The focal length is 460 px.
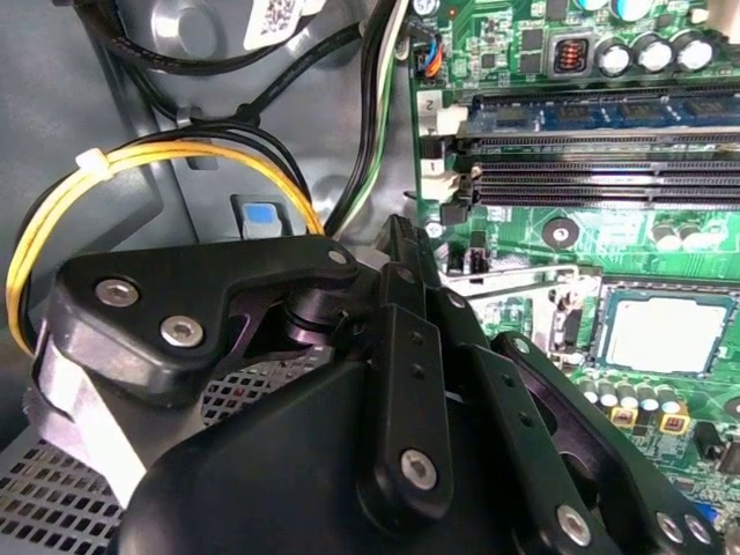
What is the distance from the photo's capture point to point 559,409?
0.10 m

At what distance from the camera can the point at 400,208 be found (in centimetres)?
17.9

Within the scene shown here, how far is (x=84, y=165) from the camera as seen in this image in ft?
0.33

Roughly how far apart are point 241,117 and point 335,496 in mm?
150

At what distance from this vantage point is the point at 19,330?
129 millimetres

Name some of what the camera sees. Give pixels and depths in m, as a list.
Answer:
- cpu (667, 334): 0.161 m

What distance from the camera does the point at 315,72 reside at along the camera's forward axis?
159mm

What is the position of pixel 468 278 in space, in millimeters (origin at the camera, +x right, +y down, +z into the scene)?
(36, 1, 166)

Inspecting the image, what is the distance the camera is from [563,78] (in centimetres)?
12.5

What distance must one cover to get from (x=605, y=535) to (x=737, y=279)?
0.13 meters

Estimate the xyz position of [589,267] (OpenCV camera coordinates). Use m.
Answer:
(0.078, -0.003, 0.161)

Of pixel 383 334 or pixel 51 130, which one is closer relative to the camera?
pixel 383 334

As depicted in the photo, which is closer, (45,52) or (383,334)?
(383,334)

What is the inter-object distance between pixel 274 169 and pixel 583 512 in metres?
0.10

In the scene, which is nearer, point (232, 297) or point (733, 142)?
point (232, 297)

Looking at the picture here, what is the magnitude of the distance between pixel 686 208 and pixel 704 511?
0.16 meters

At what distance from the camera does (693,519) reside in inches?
3.19

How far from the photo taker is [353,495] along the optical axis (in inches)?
2.43
